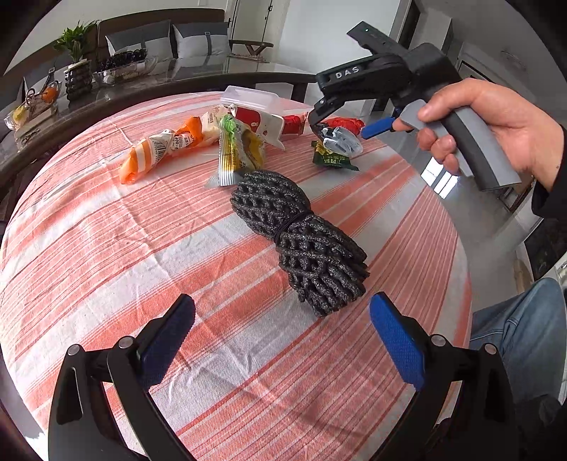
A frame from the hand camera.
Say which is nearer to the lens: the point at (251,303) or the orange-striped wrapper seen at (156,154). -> The point at (251,303)
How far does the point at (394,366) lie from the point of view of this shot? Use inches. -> 4.7 inches
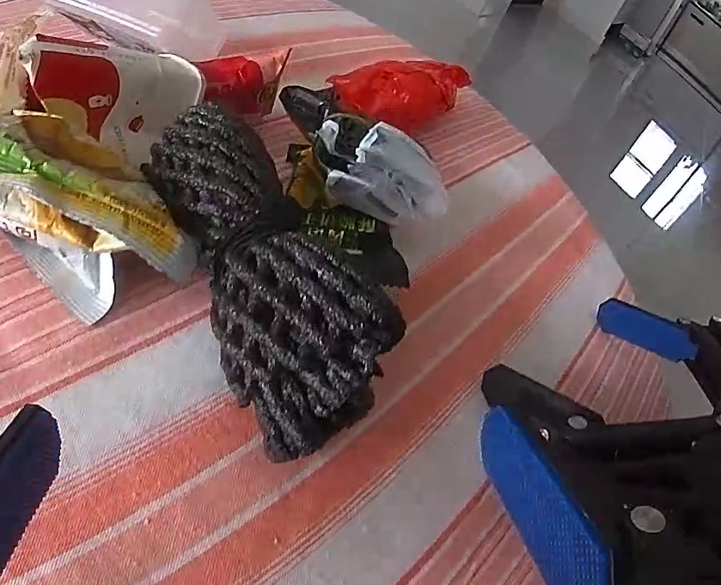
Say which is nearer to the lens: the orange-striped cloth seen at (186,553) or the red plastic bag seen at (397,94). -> The orange-striped cloth
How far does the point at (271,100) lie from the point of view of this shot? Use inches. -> 9.7 inches
